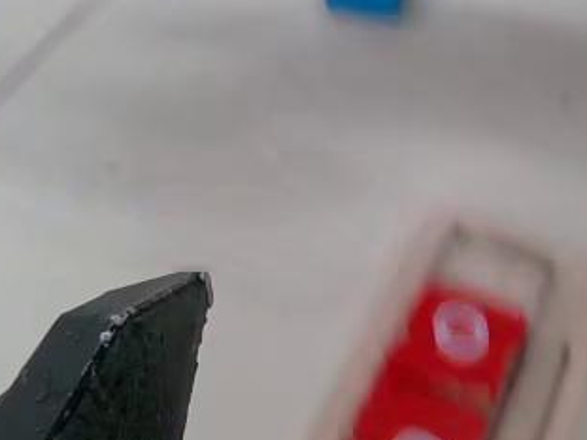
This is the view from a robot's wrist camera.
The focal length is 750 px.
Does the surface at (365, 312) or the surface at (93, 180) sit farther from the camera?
surface at (93, 180)

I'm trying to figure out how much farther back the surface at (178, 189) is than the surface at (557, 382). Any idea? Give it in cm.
5.0

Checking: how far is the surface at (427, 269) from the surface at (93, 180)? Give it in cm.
10.5

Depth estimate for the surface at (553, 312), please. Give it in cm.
19.3

